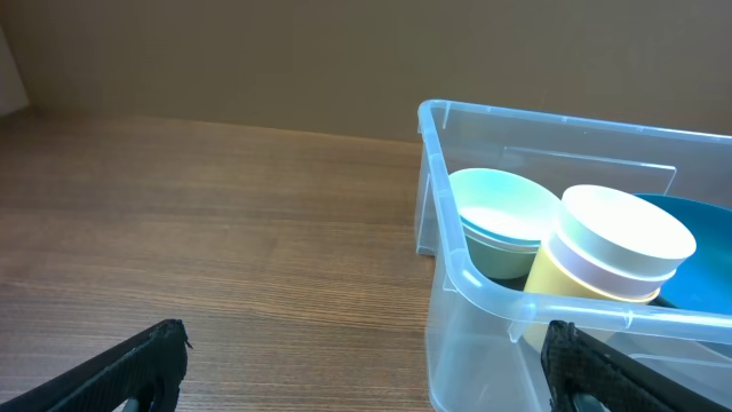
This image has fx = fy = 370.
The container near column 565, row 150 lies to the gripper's right.
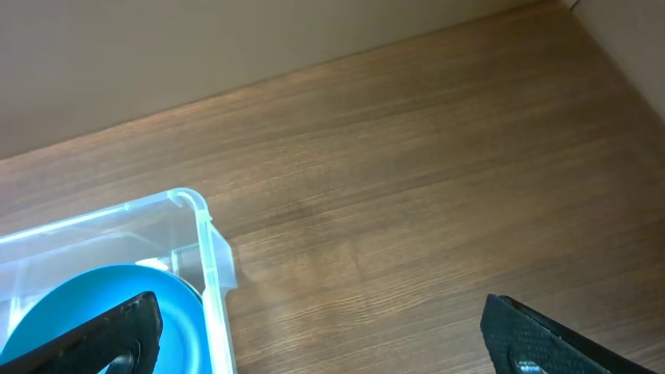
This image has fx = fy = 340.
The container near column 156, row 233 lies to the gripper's left.
